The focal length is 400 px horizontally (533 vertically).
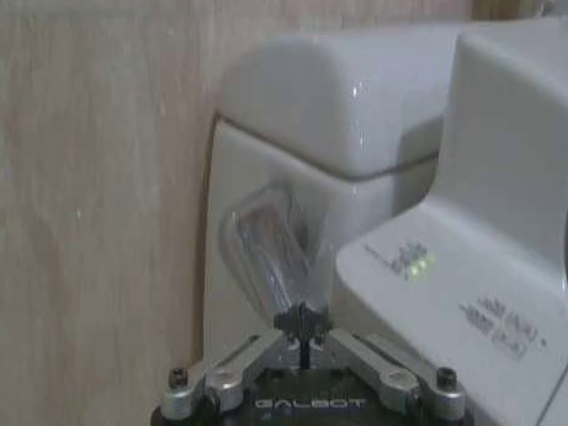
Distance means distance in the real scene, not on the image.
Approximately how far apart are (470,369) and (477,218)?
88 millimetres

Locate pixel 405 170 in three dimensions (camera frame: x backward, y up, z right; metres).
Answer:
(-0.273, 0.022, 0.084)

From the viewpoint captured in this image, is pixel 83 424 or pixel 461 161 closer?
pixel 461 161

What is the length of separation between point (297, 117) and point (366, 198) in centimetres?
6.5

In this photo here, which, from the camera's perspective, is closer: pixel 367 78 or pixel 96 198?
pixel 367 78

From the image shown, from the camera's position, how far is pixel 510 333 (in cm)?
16.3

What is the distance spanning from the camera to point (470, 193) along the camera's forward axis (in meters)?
0.218

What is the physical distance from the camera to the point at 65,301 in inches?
12.29

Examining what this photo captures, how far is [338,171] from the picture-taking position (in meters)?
0.253

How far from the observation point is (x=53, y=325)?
30.9 centimetres

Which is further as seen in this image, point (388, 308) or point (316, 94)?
point (316, 94)

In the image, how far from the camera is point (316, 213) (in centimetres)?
26.4

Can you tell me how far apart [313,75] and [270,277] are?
10.5cm

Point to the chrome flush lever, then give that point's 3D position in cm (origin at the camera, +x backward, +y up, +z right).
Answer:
(271, 245), at (-23.9, -1.5, -0.7)

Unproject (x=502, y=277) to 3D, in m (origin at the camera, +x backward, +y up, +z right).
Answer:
(-0.189, -0.023, 0.104)

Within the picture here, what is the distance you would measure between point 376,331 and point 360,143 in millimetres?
103

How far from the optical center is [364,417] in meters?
0.127

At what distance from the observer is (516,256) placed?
0.199 metres
